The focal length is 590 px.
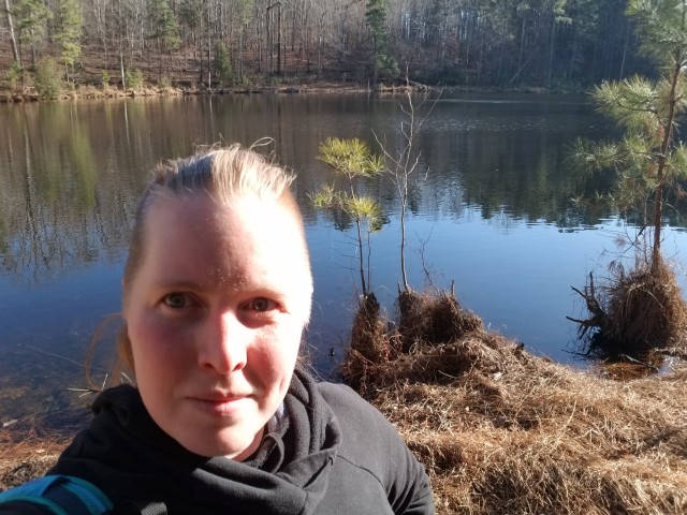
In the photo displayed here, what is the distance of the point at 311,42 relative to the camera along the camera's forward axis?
214 feet

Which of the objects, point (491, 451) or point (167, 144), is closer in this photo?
point (491, 451)

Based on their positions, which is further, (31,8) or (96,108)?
(31,8)

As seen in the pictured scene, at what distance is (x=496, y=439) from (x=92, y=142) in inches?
846

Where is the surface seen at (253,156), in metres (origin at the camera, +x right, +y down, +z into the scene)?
(-0.17, -0.19, 1.13)

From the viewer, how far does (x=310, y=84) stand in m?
52.9

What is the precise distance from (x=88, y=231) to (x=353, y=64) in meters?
50.3

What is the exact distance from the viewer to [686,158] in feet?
24.8

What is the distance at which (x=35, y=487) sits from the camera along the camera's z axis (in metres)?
0.81

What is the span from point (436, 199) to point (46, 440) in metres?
12.0

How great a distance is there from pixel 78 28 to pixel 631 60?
175 feet

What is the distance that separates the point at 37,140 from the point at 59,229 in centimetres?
1192

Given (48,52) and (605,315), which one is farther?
(48,52)

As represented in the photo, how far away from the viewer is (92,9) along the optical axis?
61531mm

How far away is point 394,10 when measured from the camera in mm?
73312

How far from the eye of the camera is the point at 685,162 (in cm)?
757

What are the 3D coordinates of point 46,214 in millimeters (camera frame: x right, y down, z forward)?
(-6502, -952, 13016)

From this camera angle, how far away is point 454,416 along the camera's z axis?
16.0ft

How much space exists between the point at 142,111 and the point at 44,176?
18.0 meters

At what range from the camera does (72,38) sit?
147ft

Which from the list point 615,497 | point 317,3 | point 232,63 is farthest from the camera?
point 317,3

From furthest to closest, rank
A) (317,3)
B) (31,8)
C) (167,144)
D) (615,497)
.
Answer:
(317,3) > (31,8) > (167,144) > (615,497)

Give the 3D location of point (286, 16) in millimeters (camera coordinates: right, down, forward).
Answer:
(-6688, -28064, 69188)
